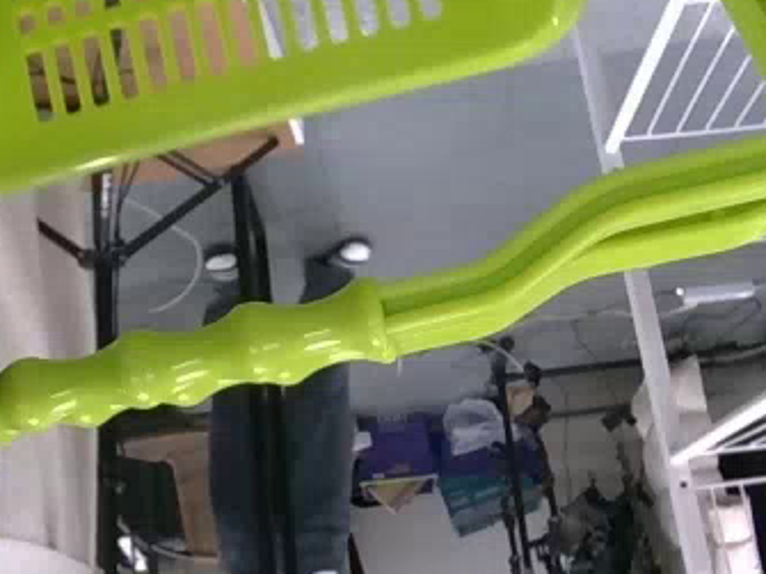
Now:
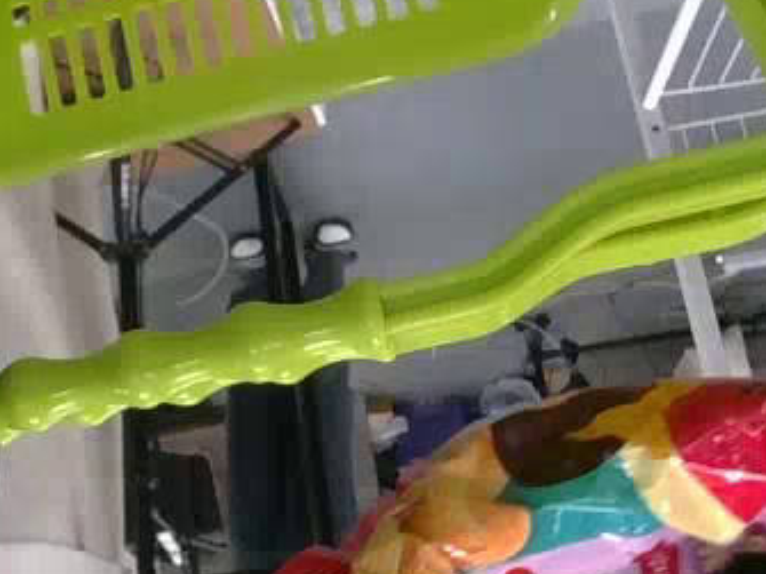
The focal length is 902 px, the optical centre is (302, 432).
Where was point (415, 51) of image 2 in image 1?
moved
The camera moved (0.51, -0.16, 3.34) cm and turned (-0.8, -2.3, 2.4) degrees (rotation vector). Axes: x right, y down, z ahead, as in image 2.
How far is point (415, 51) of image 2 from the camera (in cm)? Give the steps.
In image 1: it moved, so can't triangulate
Estimated depth ≈ 33.7 cm
